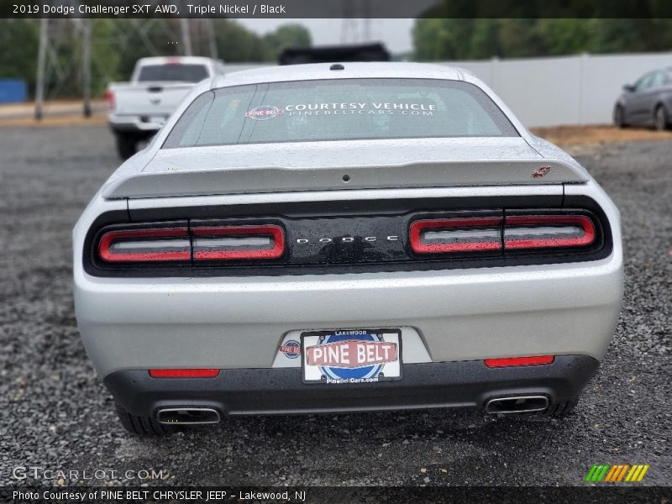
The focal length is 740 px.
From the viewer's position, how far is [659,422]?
10.3ft

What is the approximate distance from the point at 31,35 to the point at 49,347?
219 feet

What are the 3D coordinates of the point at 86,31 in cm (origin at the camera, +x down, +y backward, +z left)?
(-968, -3244, 1093)

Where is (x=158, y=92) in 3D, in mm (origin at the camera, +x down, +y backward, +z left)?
(-2961, -13742, 3304)

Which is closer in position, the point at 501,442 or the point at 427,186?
the point at 427,186

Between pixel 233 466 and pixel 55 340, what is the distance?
2218 mm

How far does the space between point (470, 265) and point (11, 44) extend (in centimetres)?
6819

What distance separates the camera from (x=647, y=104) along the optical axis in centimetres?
1548

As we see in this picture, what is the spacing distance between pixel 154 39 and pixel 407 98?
63446 millimetres

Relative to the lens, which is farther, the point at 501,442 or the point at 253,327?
the point at 501,442

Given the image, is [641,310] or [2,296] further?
[2,296]

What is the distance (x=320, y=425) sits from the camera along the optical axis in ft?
10.9

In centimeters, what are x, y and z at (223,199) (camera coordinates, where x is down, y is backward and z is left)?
(-18, -247, 38)

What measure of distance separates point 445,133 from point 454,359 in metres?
1.11

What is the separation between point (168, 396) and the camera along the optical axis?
2611 millimetres

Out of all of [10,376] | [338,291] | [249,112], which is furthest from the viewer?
[10,376]

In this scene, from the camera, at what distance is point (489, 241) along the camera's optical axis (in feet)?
8.23

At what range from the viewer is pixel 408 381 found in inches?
99.0

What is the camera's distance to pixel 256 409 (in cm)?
261

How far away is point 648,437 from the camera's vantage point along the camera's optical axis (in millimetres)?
3031

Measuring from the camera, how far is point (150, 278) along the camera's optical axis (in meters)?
2.52

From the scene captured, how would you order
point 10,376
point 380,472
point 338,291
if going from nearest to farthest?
point 338,291 < point 380,472 < point 10,376

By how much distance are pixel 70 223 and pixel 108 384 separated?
20.6 feet
